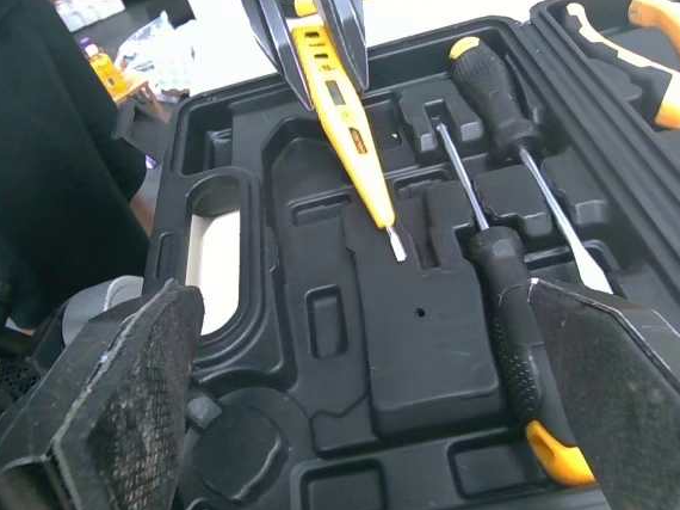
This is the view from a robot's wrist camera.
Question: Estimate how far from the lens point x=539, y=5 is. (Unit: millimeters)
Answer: I'd estimate 237 millimeters.

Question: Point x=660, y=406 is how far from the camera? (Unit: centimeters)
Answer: The camera is 6.2 centimeters from point x=660, y=406.

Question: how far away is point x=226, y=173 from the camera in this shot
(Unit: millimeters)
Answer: It's about 211 millimeters away.

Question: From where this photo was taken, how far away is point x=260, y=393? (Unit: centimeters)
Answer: 15.7 centimeters, roughly.

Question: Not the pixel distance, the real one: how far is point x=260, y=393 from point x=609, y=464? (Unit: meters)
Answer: My estimate is 0.109 meters.

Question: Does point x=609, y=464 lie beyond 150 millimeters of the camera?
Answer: no

